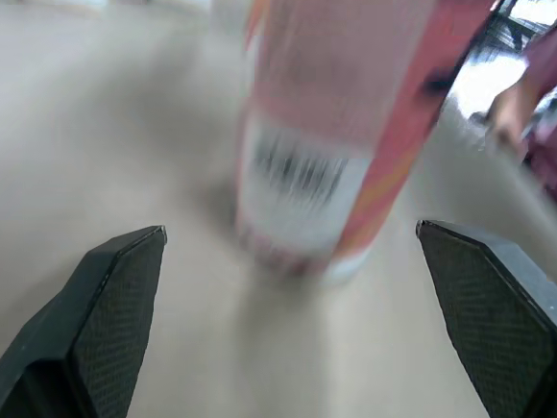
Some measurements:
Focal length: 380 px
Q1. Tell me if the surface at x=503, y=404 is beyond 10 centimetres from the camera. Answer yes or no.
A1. No.

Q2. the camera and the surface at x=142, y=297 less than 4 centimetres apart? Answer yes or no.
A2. No.

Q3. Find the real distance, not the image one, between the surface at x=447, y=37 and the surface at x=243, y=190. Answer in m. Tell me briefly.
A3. distance from the surface at x=447, y=37 to the surface at x=243, y=190 is roughly 0.077 metres

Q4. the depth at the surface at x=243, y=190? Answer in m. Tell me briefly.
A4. The surface at x=243, y=190 sits 0.134 metres from the camera.

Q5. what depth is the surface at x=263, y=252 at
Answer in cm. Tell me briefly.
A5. The surface at x=263, y=252 appears at a camera distance of 14.4 centimetres.

